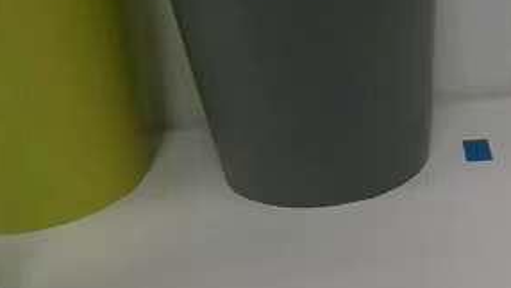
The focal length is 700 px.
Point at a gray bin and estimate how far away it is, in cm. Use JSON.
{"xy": [304, 4], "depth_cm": 40.2}
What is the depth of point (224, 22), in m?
0.419
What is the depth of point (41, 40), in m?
0.444
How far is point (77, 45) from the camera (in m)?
0.462
